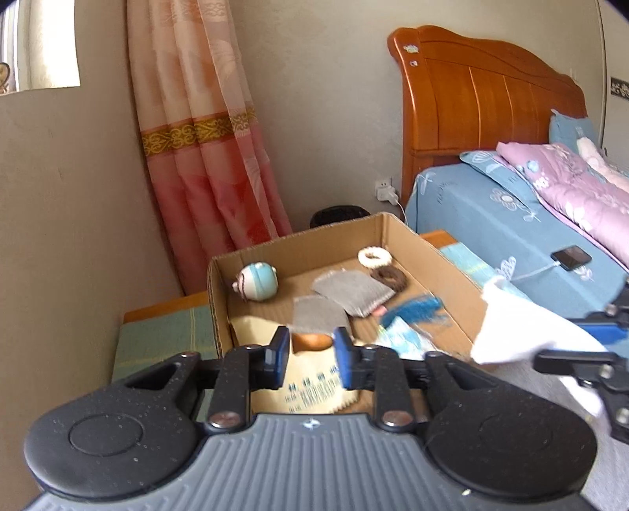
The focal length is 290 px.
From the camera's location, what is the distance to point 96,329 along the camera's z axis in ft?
0.981

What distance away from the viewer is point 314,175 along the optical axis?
1.179 meters

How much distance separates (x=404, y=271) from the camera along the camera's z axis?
386 millimetres

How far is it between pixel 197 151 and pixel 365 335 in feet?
1.931

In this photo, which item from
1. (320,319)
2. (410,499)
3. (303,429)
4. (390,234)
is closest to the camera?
(410,499)

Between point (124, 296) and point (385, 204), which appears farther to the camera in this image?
point (385, 204)

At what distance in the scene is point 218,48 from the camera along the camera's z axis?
547 millimetres

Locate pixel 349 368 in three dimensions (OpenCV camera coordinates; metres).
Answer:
(0.014, 0.038, 0.102)

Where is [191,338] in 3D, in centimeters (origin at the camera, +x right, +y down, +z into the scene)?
(-14.9, 9.3, 33.7)

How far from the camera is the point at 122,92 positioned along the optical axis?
1.544 ft

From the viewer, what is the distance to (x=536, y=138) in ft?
3.682

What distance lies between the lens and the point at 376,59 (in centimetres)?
96.3

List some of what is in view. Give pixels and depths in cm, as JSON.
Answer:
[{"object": "cardboard box", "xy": [397, 232], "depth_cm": 38.6}, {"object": "brown scrunchie", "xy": [389, 277], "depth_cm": 36.5}, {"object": "white scrunchie", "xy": [374, 256], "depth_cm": 41.0}, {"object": "round blue-and-white plush toy", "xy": [258, 281], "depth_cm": 34.0}]

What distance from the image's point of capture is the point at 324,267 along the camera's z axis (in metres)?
0.412

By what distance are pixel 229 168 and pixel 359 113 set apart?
2.222 ft

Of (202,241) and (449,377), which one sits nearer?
(449,377)

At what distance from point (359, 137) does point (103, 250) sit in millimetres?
1064

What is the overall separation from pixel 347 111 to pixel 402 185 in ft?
1.325
